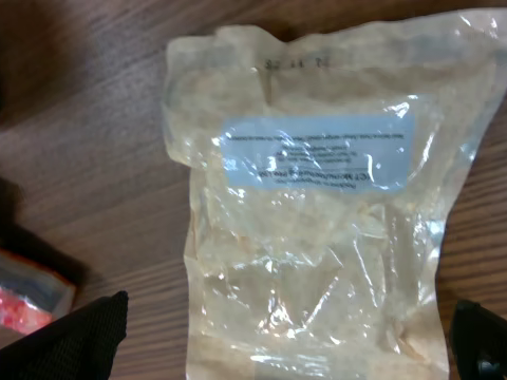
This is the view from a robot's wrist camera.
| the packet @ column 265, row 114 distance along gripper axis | 6.5 cm |
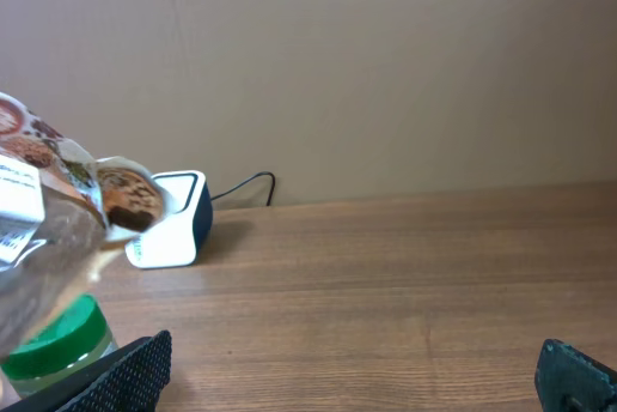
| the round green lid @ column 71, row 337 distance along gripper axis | 13.1 cm |
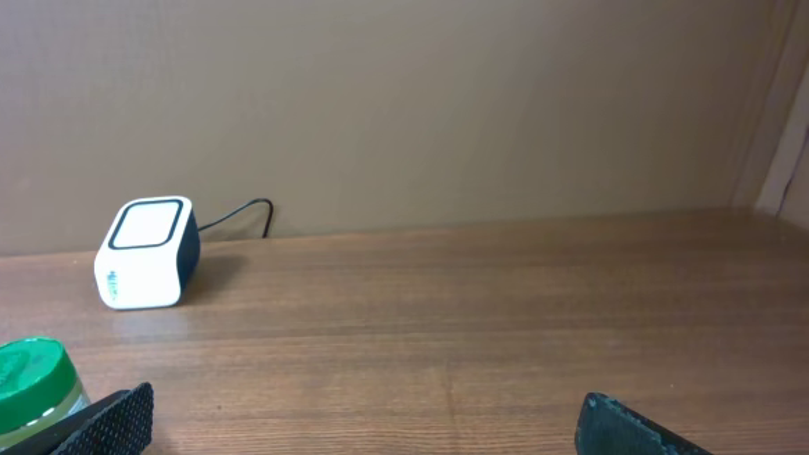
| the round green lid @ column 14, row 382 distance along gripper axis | 13.5 cm |
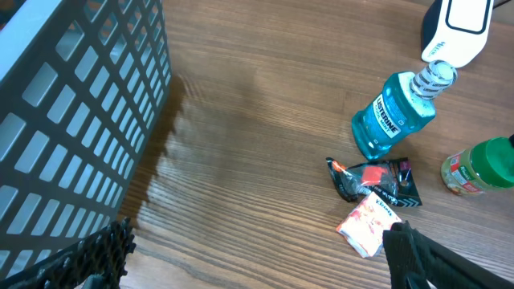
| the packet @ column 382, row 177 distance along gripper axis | 24.7 cm |
